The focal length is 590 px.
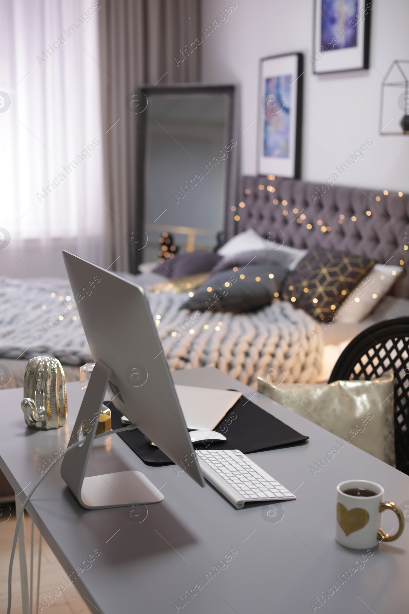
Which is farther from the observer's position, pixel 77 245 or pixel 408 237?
pixel 77 245

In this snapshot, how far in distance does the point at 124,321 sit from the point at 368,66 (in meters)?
2.69

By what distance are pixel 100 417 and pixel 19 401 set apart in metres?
0.29

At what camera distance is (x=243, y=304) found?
113 inches

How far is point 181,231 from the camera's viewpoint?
454cm

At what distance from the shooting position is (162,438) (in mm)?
968

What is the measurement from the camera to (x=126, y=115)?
4.69m

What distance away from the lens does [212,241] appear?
4.48 meters

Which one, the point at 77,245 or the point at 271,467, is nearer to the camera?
the point at 271,467

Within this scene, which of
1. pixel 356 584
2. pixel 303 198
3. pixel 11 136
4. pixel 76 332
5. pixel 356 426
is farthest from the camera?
pixel 11 136

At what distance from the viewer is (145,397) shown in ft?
3.14

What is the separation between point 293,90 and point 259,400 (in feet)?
8.90

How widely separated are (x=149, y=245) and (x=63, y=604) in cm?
321

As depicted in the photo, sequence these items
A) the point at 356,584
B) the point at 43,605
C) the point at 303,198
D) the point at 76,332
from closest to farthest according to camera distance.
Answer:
1. the point at 356,584
2. the point at 43,605
3. the point at 76,332
4. the point at 303,198

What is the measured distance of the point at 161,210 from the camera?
15.1 ft

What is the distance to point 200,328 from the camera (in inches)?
103

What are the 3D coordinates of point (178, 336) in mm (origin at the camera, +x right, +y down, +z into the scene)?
(-109, 124, 2490)

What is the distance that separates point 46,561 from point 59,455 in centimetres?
101

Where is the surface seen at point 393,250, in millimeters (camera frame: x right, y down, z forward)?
(941, -283, 2938)

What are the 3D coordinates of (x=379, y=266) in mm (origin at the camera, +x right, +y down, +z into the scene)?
(870, -199, 2934)

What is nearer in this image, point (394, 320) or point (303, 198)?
point (394, 320)

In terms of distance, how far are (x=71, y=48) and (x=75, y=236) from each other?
54.5 inches

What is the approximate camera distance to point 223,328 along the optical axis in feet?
8.41
